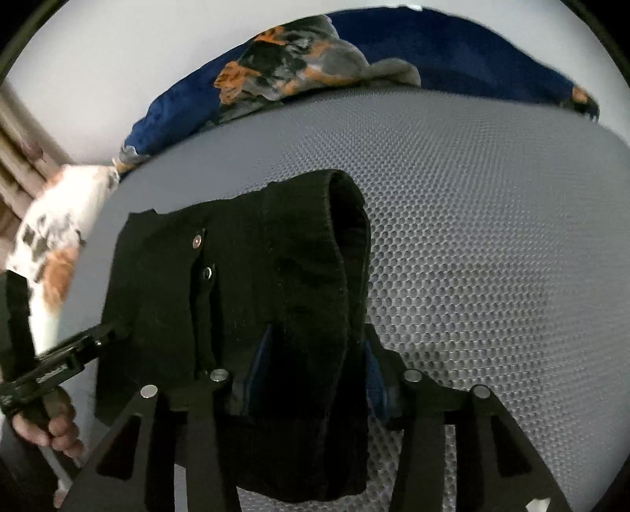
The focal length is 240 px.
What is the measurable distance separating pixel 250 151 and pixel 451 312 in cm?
26.3

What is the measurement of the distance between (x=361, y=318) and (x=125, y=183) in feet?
1.96

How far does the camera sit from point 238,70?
0.25 m

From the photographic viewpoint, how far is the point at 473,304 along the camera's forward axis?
0.385 ft

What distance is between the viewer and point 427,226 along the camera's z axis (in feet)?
0.49

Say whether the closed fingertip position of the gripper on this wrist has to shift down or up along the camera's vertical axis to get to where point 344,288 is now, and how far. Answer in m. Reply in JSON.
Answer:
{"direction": "up", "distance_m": 0.028}

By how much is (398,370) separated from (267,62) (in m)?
0.36

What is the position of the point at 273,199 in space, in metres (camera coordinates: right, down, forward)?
(-0.019, -0.032, 0.110)

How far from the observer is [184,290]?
140 millimetres

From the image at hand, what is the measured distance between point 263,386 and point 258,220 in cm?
8.3

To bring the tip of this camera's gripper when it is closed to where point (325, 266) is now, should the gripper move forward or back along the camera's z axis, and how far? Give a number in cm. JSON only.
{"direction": "back", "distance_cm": 3.0}

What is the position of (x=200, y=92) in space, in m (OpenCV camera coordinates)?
(-0.177, -0.273, 0.275)

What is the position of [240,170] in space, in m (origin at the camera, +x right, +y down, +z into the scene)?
(-0.081, -0.108, 0.245)

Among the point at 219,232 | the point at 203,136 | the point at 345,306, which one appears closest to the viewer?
the point at 345,306

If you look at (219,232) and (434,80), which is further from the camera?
(434,80)

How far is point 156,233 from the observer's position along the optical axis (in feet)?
0.58

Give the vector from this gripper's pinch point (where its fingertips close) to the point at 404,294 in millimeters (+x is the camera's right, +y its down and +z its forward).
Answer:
(52, -21, 6)

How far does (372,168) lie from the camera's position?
0.611ft

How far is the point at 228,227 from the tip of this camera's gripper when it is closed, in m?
0.08

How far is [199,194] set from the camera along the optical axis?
25.2cm

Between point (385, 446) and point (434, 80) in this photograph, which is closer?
point (385, 446)

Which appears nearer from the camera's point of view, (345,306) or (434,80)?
(345,306)

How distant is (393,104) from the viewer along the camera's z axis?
0.740ft

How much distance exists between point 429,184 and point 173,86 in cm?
44.2

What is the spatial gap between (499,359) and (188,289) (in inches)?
7.49

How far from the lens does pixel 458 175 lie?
0.519 feet

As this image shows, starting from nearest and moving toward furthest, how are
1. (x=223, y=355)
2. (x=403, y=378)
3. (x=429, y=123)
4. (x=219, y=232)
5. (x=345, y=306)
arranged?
(x=403, y=378), (x=345, y=306), (x=223, y=355), (x=219, y=232), (x=429, y=123)
